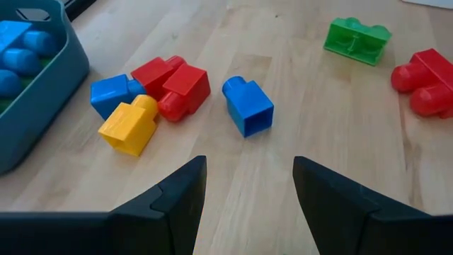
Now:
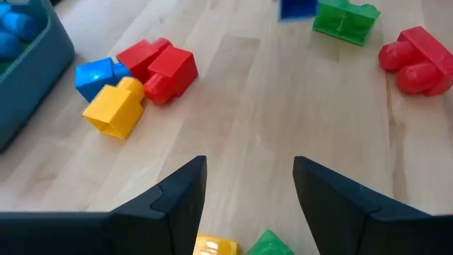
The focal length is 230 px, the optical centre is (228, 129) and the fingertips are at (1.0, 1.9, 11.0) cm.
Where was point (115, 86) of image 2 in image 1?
[130, 104]
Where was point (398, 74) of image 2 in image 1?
[411, 96]
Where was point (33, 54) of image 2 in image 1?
[51, 70]
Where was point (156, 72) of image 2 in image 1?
[170, 90]
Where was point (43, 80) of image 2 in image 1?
[59, 95]
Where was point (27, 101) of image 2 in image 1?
[43, 116]
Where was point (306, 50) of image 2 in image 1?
[317, 69]
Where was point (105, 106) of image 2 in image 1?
[119, 123]
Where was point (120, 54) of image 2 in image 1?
[135, 71]
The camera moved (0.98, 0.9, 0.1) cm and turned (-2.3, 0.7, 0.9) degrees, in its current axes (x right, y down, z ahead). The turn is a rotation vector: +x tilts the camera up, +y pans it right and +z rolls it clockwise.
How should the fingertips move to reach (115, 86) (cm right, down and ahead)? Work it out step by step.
Match in image 1: (130, 104)
Lens distortion: small, but the shift is too small to rely on once the turn is undone
Depth ≈ 23.6 cm
Right of the camera = (x − centre x) × depth ÷ focal length = (115 − 228) × 23.6 ÷ 230 = -11.6 cm
Down from the camera = (y − centre y) × depth ÷ focal length = (86 − 129) × 23.6 ÷ 230 = -4.4 cm
Offset = (right, down, depth) − fingertips = (-11.6, -4.4, 23.6) − (1.0, 1.9, 11.0) = (-12.6, -6.3, 12.6) cm
Would closing now pinch that exact spot? no
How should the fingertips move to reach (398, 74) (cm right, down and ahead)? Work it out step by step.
Match in image 1: (411, 96)
Lens distortion: small
Without the rotation = (411, 96) rotated by (2.3, -0.7, -0.9) degrees = (407, 84)
Parallax in y = 84 − 74 = 10 px
Pixels from centre = 84 − 129 = -45 px
Depth = (focal length × move down − pixels from centre × move ahead) ÷ parallax = (230 × 0.9 − (-45) × 0.1) ÷ 10 = (207 − (-4.5)) ÷ 10 = 211.5 ÷ 10 = 21.1 cm
Right of the camera ≈ 15.8 cm
Down from the camera ≈ -5.1 cm
Offset = (right, down, depth) − fingertips = (15.8, -5.1, 21.1) − (1.0, 1.9, 11.0) = (14.8, -7.0, 10.1) cm
Would closing now pinch that exact spot? no
